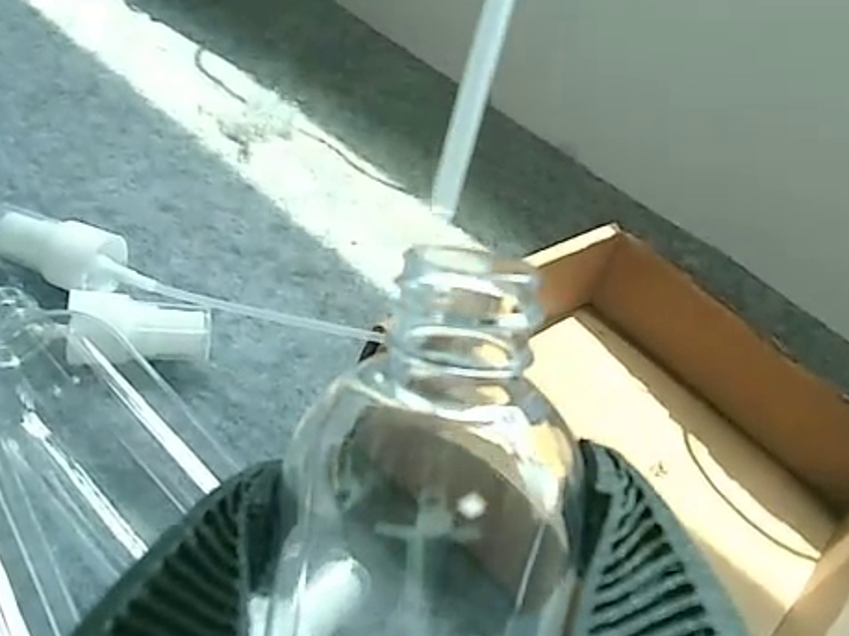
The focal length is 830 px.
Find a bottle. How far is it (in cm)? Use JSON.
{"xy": [434, 466], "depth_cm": 10.6}
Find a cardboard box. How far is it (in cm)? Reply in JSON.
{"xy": [796, 492], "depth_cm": 32.9}
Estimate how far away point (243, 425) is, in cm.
25.9
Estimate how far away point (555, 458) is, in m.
0.110
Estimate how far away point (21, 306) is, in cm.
26.1
